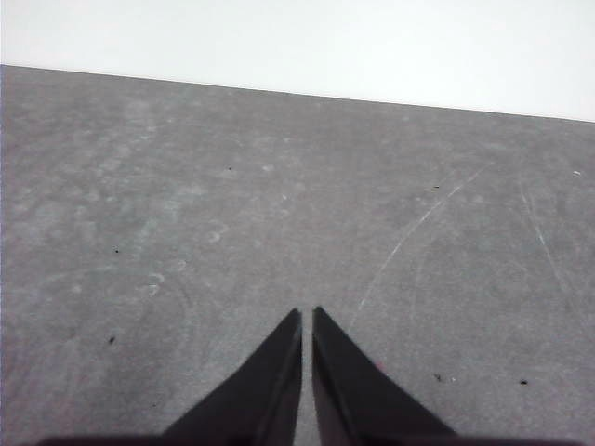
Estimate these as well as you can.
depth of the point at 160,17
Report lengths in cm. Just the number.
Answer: 62.4
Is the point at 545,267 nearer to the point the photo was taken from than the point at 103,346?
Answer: No.
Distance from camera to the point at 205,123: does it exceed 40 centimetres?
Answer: Yes.
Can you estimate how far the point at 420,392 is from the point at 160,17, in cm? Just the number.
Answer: 62.1
